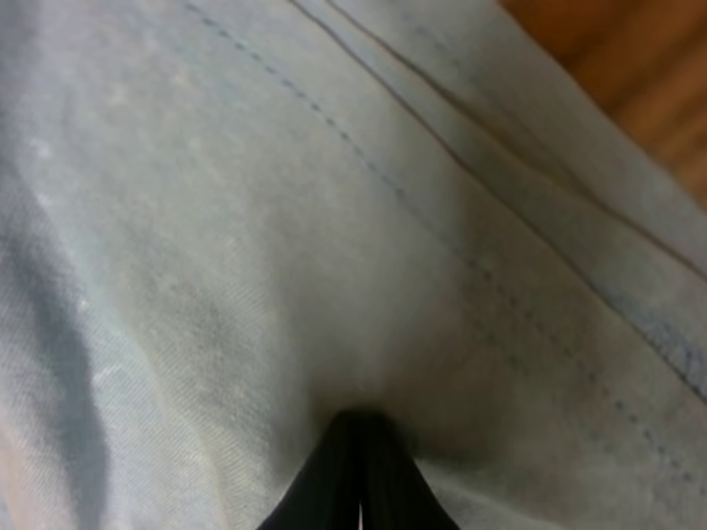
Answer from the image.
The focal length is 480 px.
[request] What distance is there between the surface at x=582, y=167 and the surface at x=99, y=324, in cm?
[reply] My estimate is 10 cm.
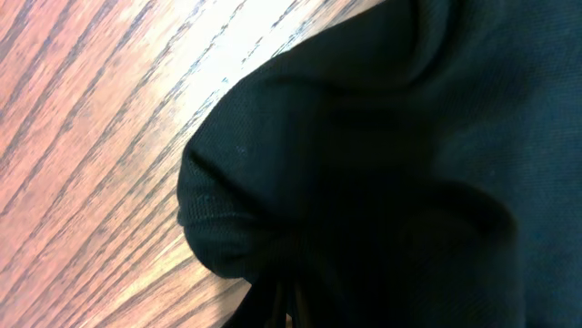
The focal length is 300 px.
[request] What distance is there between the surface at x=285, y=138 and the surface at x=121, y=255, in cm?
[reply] My estimate is 8 cm.
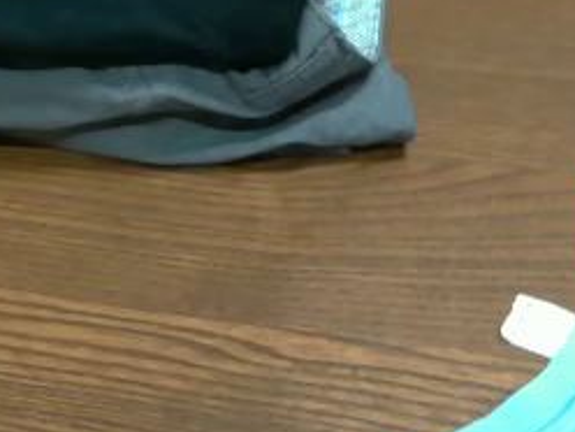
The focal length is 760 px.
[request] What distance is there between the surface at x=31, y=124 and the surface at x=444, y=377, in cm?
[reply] My estimate is 21 cm.
